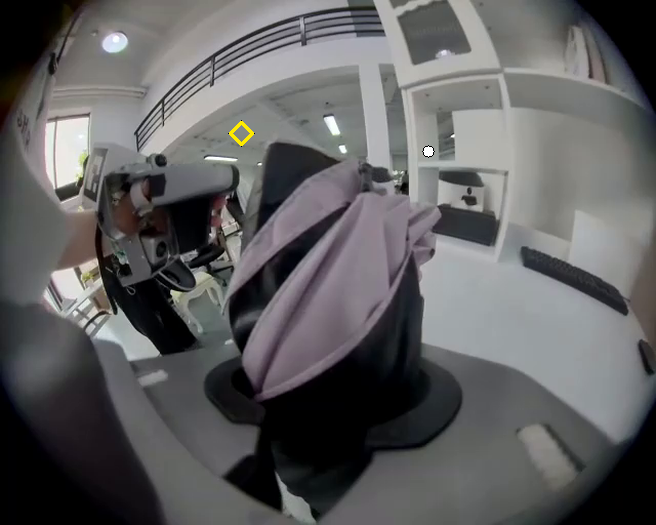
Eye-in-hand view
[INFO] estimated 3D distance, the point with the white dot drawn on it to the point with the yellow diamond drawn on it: 4002 mm.
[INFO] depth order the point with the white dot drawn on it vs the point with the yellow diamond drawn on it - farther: The point with the yellow diamond drawn on it.
